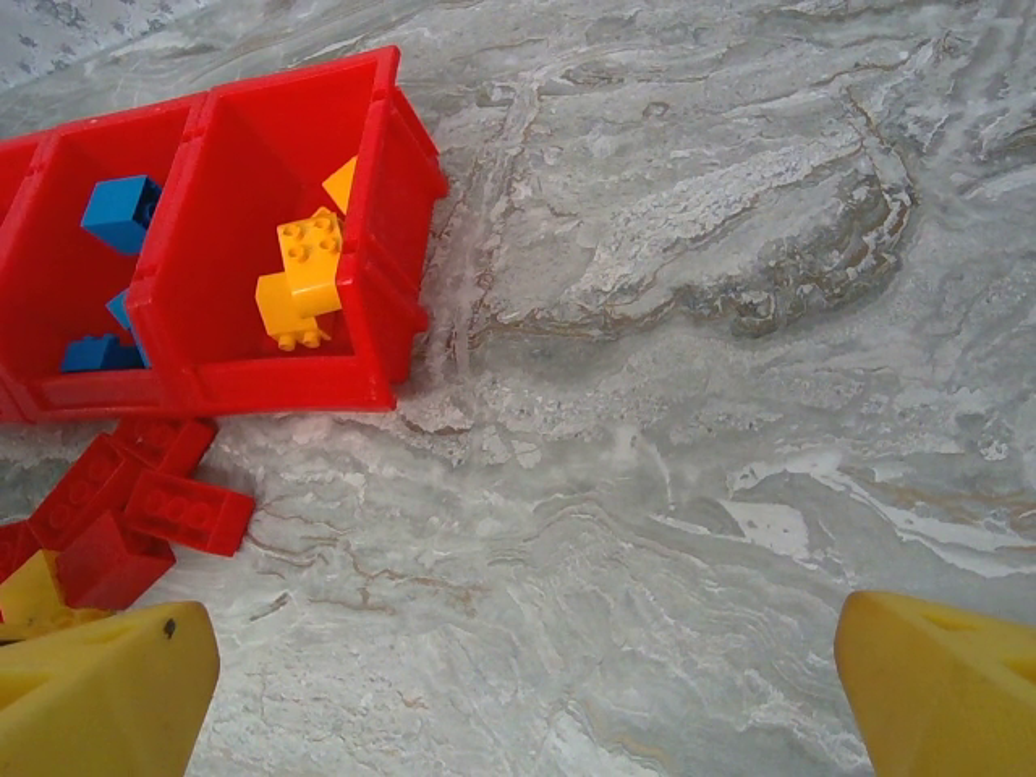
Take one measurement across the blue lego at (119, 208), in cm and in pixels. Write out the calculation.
Real size ≈ 4.2 cm
Opposite edges: (108, 243), (131, 177)
Size in the image = √((131 - 108)² + (243 - 177)²) = 70 px
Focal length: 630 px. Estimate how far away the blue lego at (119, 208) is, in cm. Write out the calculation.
Distance from the camera = focal length × real size / size in the image = 630 × 4.2 / 70 = 37.8 cm
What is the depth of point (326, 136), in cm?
36.7
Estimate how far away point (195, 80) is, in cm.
50.9
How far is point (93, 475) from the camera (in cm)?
35.0
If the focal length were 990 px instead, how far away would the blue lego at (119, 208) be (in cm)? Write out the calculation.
Distance from the camera = focal length × real size / size in the image = 990 × 4.2 / 70 = 59.4 cm
